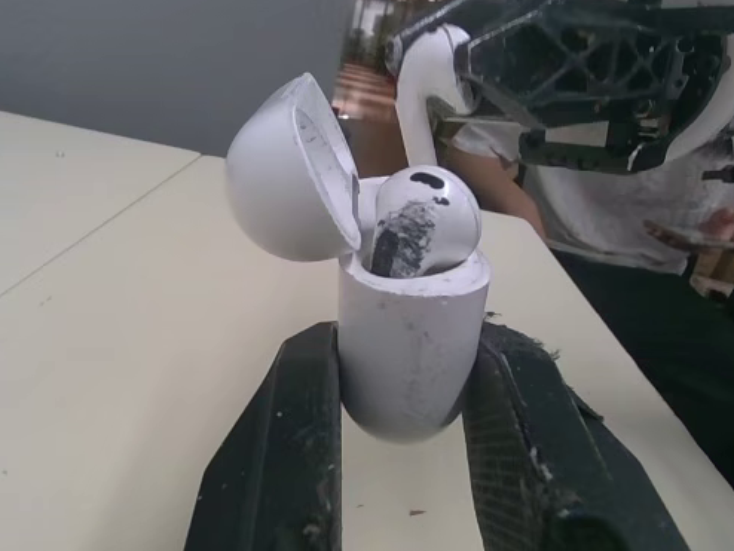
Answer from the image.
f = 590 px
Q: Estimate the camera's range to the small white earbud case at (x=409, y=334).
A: It's roughly 7.5 centimeters from the lens.
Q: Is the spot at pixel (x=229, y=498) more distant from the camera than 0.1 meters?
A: no
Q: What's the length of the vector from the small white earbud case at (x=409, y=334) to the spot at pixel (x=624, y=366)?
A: It's about 36.4 centimeters.
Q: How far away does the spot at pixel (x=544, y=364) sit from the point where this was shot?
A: Roughly 7.6 centimeters from the viewpoint.
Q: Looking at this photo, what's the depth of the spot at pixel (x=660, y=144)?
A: Its depth is about 16.6 centimeters.
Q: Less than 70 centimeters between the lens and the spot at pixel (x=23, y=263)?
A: yes
